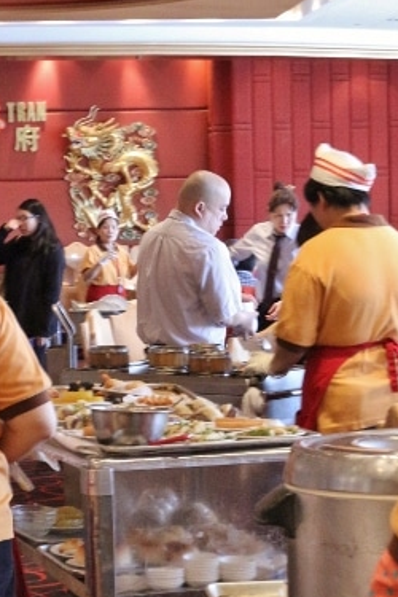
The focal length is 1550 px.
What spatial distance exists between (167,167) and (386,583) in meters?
15.3

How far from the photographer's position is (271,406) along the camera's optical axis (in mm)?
4963

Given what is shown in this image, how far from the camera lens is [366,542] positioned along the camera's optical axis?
173 centimetres

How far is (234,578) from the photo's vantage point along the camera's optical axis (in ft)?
10.9

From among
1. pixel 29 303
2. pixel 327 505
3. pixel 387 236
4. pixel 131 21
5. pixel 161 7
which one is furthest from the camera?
pixel 131 21

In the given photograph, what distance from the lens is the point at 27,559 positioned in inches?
154

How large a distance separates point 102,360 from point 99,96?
11057 mm

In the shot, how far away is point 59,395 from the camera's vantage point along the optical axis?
441cm

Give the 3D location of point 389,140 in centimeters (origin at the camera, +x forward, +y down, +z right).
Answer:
(1703, -169, 205)

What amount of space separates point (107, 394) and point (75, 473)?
399 millimetres

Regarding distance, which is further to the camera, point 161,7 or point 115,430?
point 161,7

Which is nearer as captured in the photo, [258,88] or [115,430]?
[115,430]

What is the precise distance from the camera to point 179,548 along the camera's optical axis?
10.8 feet

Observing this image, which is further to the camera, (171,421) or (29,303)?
(29,303)

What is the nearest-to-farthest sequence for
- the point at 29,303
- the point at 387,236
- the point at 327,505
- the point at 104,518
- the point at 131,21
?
the point at 327,505, the point at 104,518, the point at 387,236, the point at 29,303, the point at 131,21

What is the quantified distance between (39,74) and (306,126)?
9.29 feet

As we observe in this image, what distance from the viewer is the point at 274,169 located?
647 inches

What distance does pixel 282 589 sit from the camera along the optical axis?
236cm

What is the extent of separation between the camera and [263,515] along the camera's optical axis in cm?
187

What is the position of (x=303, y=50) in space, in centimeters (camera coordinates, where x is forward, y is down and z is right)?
(1585, -247, 104)

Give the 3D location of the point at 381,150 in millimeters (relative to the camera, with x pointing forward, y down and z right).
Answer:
(17016, -1589, 1969)

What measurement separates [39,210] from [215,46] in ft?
23.3

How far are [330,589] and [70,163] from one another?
48.0ft
